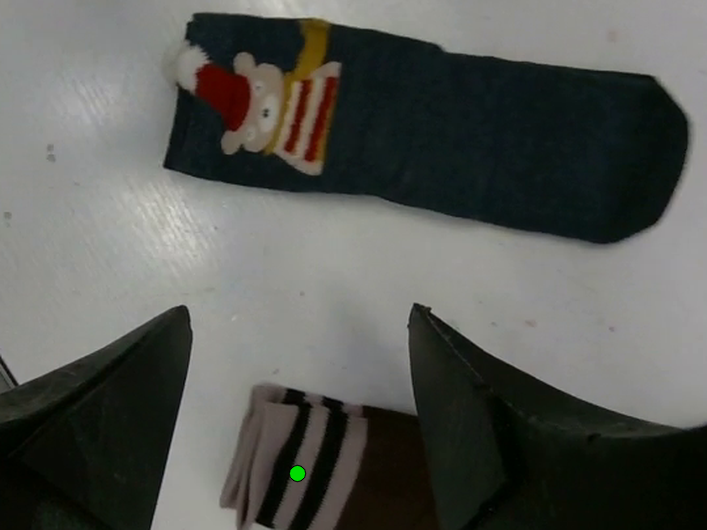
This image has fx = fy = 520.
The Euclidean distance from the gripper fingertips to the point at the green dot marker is 146 mm.
